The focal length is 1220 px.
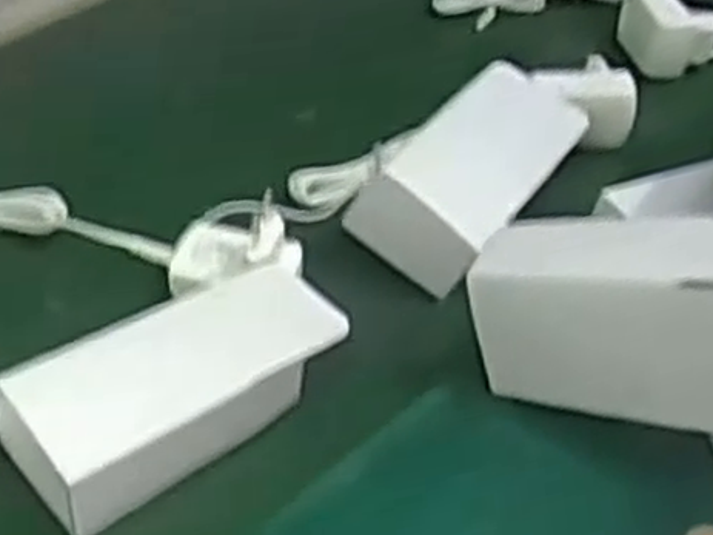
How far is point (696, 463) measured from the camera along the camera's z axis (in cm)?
54.4

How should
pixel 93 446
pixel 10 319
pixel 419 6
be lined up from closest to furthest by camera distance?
pixel 93 446, pixel 10 319, pixel 419 6

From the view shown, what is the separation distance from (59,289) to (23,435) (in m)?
0.143

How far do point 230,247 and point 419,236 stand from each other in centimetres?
9.3

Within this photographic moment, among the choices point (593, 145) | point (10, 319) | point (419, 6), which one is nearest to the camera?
point (10, 319)

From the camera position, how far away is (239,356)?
1.697ft

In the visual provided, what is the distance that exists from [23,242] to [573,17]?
0.408 meters

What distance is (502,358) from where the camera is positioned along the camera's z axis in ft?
1.817

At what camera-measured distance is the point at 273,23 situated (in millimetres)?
752

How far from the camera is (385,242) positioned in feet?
2.003

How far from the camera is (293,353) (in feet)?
1.703

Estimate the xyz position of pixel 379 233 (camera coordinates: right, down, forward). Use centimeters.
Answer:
(1.1, -1.7, 60.9)

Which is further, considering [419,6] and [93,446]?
[419,6]

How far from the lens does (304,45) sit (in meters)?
0.744

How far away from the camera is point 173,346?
1.715 feet

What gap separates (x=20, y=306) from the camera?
61.7 centimetres

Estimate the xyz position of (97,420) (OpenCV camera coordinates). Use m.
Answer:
(-0.105, 0.062, 0.488)

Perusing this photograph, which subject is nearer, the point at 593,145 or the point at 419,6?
the point at 593,145

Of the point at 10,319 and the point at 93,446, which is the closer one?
the point at 93,446

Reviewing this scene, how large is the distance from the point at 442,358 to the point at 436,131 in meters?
0.120

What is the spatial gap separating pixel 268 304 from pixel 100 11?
1.073 feet

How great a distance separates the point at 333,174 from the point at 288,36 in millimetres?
126

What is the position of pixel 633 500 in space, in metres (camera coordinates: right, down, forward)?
(0.113, 0.095, 0.510)
